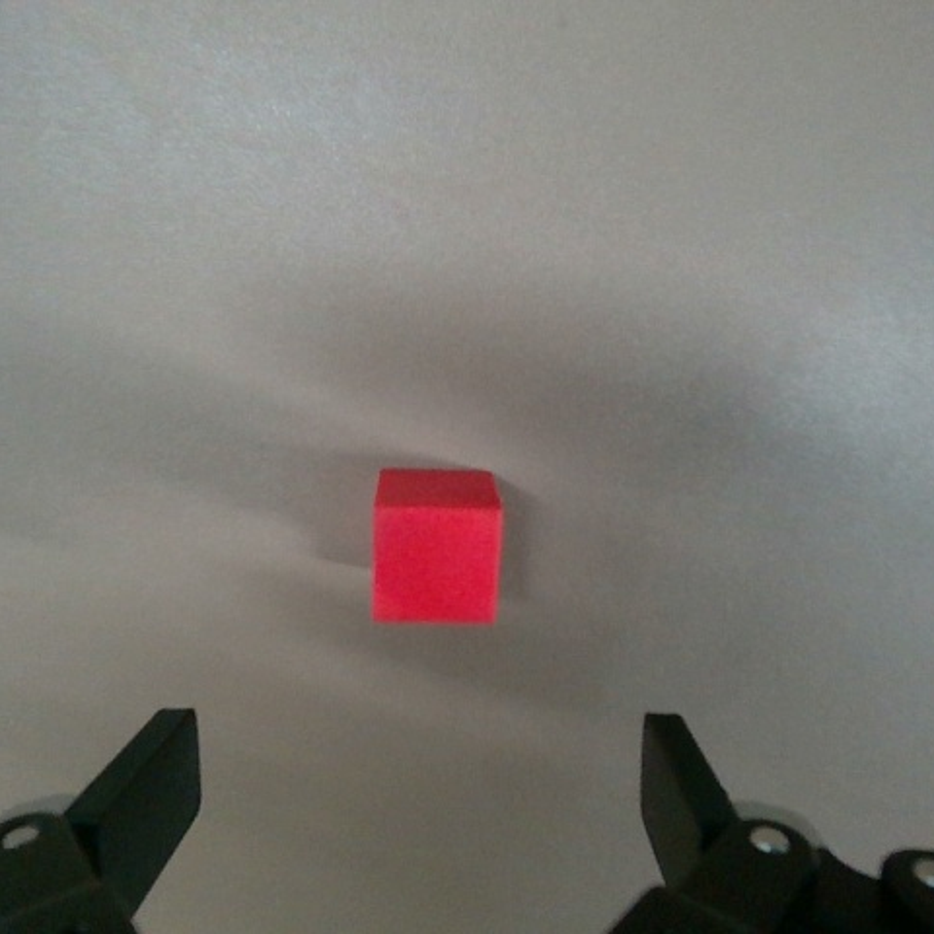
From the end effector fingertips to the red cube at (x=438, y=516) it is two inches.
